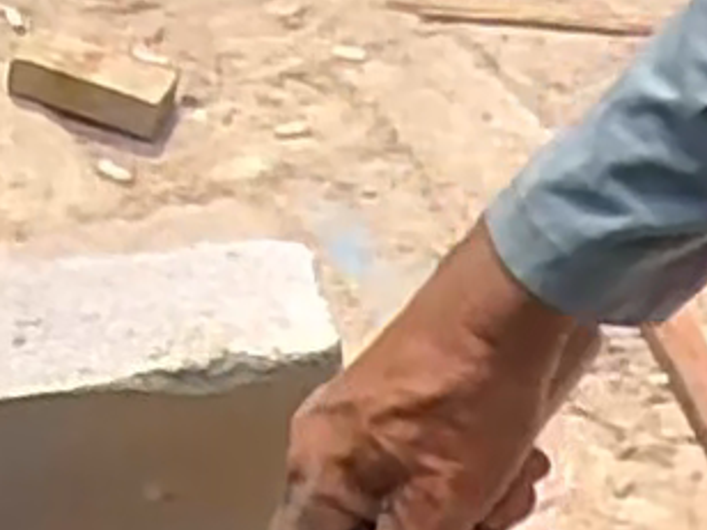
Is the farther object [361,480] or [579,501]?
[579,501]

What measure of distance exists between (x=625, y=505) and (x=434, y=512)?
438 millimetres

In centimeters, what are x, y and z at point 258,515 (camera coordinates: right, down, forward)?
(-4.6, 11.9, 74.6)

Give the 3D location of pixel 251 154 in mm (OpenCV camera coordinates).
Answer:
(-75, -81, 1145)

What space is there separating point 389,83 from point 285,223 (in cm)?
18.7

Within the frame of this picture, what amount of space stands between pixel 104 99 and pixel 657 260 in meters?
0.741

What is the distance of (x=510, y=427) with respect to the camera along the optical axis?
1.634ft

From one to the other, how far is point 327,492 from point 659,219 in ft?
0.453

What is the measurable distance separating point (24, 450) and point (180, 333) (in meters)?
0.086

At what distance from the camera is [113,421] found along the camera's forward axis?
0.670 metres

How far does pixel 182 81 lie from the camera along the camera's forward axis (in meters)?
1.208

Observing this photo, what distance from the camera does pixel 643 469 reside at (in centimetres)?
92.6

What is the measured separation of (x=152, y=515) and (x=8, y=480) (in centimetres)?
7.4

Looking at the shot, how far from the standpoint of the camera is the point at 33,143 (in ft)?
3.686

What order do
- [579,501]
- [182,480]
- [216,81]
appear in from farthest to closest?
[216,81], [579,501], [182,480]

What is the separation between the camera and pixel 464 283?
49.7cm

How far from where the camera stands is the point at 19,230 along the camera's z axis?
3.401ft

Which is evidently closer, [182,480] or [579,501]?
[182,480]

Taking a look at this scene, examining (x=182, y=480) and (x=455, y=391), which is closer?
(x=455, y=391)

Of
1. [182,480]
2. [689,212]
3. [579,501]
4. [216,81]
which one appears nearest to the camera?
[689,212]

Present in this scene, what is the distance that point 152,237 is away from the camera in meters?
1.046

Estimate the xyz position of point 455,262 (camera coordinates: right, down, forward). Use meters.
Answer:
(0.033, -0.001, 0.504)

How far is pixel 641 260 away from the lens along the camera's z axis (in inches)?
18.81
